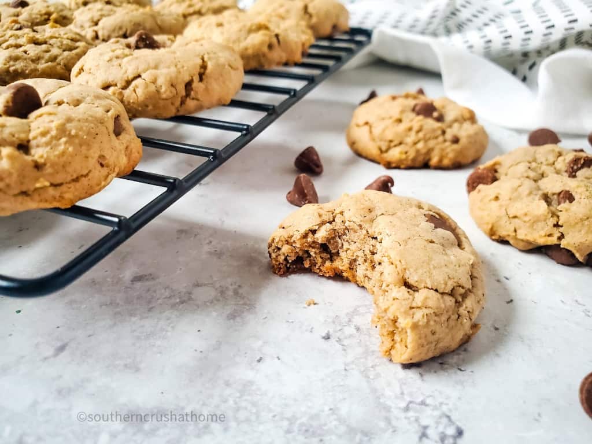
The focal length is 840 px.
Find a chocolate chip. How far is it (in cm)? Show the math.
Pixel: (561, 255)
Opposite edges: (543, 247), (578, 263)
Size in the image = sqrt((578 - 543)^2 + (263 - 247)^2) = 38 px
Physical size: about 1.1 cm
Depth = focal length * physical size / size in the image = 840 * 1.1 / 38 = 24.3 cm
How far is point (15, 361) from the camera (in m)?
0.20
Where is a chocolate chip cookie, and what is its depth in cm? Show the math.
Pixel: (391, 266)
Opposite edges: (295, 211), (477, 325)
Size in the image = sqrt((477 - 295)^2 + (325 - 211)^2) = 215 px
Physical size: about 5.7 cm
Depth = focal length * physical size / size in the image = 840 * 5.7 / 215 = 22.3 cm
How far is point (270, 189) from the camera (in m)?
0.27
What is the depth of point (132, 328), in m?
0.21
